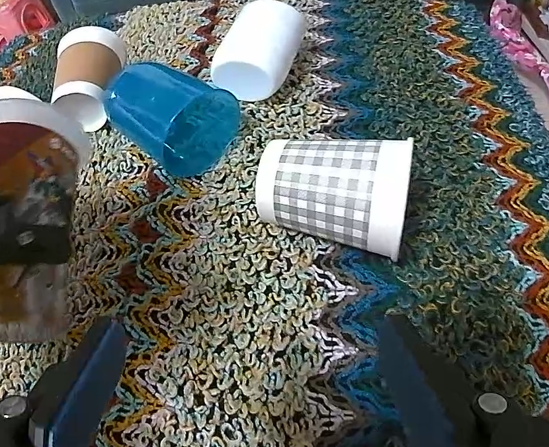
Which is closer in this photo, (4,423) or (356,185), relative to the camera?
(4,423)

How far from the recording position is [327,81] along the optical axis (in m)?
0.345

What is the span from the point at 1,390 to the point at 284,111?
29.9 cm

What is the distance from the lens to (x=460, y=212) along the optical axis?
0.856 ft

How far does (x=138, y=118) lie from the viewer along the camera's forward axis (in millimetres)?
268

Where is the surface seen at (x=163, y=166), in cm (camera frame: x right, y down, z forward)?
(-7.5, -3.8, 26.8)

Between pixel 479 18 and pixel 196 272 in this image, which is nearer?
pixel 196 272

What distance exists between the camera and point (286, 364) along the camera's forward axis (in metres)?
0.216

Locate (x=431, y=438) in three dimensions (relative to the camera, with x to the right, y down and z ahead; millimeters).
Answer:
(36, 48, 78)

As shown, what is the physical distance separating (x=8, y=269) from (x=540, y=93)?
1606 millimetres

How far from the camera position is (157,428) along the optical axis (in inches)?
7.91

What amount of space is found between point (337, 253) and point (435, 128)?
0.457ft

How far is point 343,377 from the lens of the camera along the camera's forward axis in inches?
8.30

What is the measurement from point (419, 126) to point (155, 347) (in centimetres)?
25.2

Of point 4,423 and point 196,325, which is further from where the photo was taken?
point 196,325

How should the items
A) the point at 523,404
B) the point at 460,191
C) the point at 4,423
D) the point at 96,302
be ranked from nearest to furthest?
the point at 4,423, the point at 523,404, the point at 96,302, the point at 460,191

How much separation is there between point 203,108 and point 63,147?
0.359 ft

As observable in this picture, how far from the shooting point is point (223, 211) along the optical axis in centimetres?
27.5

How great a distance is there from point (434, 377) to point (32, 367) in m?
0.241

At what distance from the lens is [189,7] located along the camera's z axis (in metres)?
0.444

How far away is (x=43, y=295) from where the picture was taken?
162mm

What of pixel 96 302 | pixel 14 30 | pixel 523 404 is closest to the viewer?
pixel 523 404

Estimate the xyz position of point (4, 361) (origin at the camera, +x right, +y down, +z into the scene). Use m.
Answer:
(-0.181, 0.095, 0.222)
